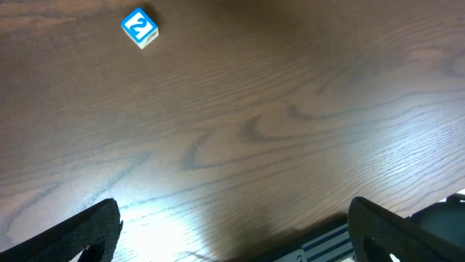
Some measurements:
### What is the distance that the fingertips are from the block? In cm, please. Roughly is fine. Leave out the unit.
25

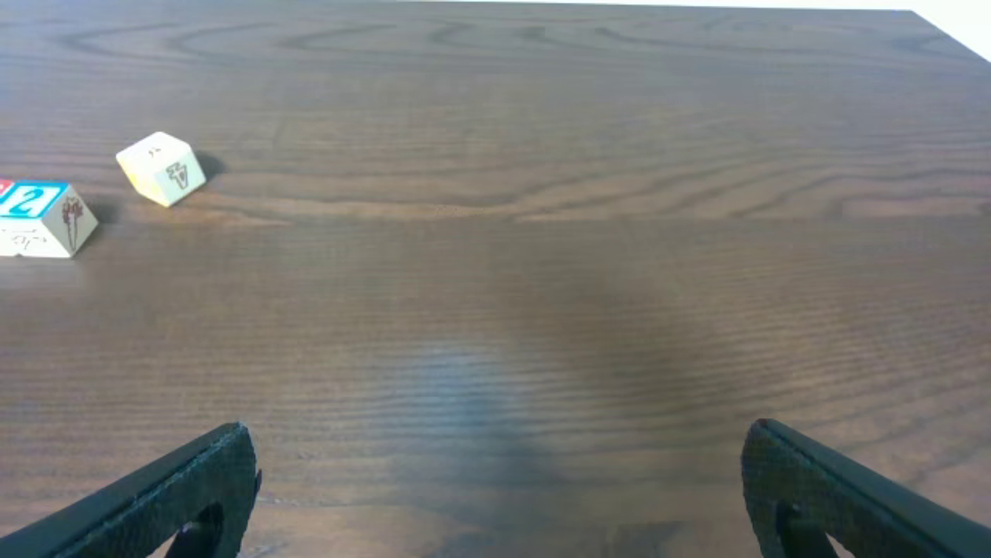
### What is the distance that the fingertips are from the block at (160,163)? In cm, please. Roughly is fine. Leave out the unit.
30

